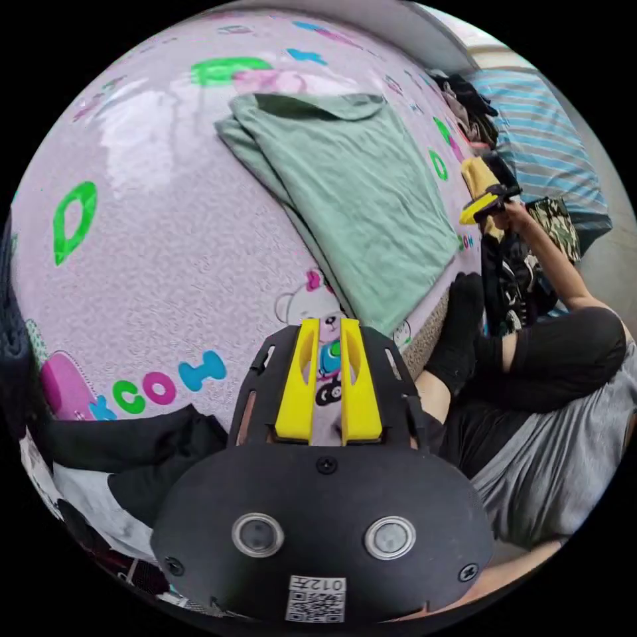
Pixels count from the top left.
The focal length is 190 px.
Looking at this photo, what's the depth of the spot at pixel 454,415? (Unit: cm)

32.8

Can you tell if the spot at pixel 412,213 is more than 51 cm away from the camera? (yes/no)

No

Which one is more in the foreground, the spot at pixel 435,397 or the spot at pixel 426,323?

spot at pixel 435,397

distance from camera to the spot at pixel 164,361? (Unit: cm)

14.3

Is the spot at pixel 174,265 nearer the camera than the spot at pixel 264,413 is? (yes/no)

No

